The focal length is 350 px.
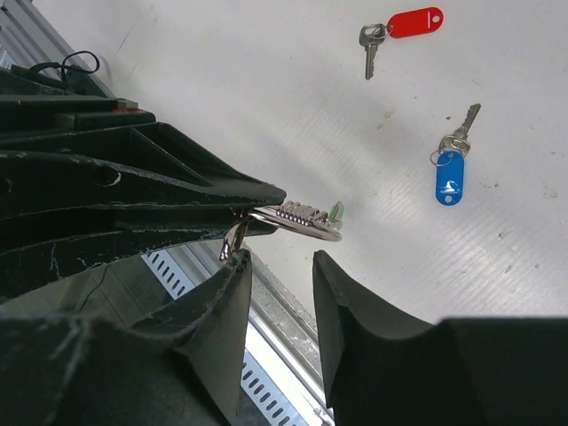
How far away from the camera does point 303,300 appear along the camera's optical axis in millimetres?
372

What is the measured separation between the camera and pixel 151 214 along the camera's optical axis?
156 millimetres

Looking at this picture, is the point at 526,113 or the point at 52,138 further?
the point at 526,113

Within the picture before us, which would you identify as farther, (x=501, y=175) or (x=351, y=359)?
(x=501, y=175)

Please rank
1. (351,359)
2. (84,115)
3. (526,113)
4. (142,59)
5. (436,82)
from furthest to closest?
(142,59) > (436,82) > (526,113) > (84,115) > (351,359)

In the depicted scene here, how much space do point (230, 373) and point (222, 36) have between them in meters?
0.404

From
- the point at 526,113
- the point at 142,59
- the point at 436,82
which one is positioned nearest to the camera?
the point at 526,113

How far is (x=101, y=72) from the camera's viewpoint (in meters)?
0.482

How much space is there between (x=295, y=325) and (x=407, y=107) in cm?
25.2

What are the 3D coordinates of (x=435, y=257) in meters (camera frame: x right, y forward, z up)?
(0.138, 0.317, -0.039)

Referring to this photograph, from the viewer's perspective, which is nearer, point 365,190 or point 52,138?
point 52,138

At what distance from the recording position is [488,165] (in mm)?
299

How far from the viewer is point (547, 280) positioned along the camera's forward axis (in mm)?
284

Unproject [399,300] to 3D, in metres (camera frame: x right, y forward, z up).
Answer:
(0.110, 0.331, -0.082)

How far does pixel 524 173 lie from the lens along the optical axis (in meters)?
0.289

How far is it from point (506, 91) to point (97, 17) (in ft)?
1.715

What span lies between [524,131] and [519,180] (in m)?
0.041

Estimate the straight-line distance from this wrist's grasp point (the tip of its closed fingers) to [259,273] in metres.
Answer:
0.245

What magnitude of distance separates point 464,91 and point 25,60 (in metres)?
0.642

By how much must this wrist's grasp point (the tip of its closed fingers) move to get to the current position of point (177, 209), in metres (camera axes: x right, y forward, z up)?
(-0.049, 0.011, 0.021)

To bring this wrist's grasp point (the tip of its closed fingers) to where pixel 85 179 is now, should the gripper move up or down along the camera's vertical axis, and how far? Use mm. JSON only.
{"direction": "up", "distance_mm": 31}

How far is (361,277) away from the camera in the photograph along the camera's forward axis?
345mm

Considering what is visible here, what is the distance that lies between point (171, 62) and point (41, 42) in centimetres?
26.6

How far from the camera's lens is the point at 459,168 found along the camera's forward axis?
0.303 metres

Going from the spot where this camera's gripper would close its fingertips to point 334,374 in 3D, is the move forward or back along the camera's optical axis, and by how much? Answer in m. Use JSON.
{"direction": "back", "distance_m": 0.063}

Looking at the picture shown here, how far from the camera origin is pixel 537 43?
0.283 metres

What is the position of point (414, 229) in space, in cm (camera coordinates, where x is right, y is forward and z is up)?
(12.2, 32.4, -1.3)
